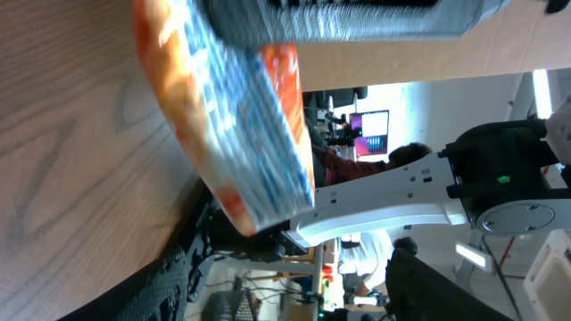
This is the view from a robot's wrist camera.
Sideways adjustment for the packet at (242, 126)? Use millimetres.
11 millimetres left
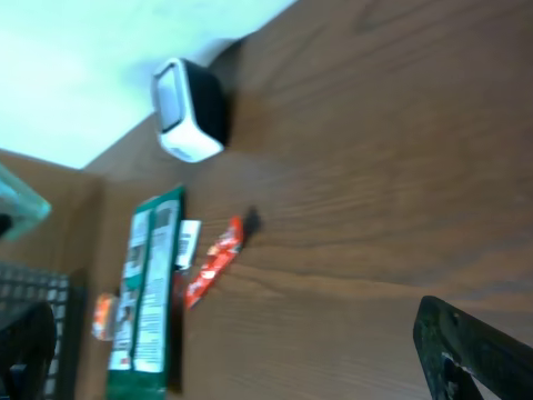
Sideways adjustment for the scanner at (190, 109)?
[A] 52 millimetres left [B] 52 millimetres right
[A]
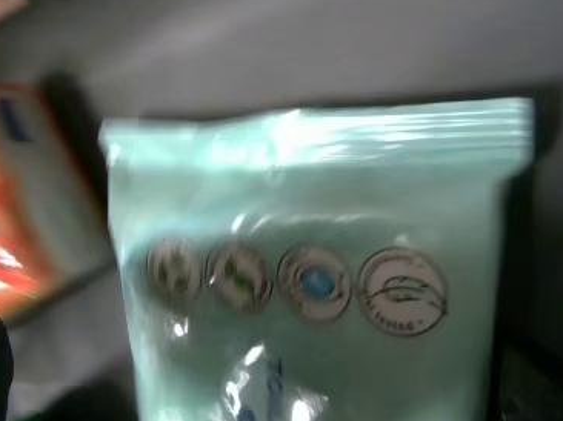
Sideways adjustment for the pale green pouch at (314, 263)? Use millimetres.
15 millimetres right
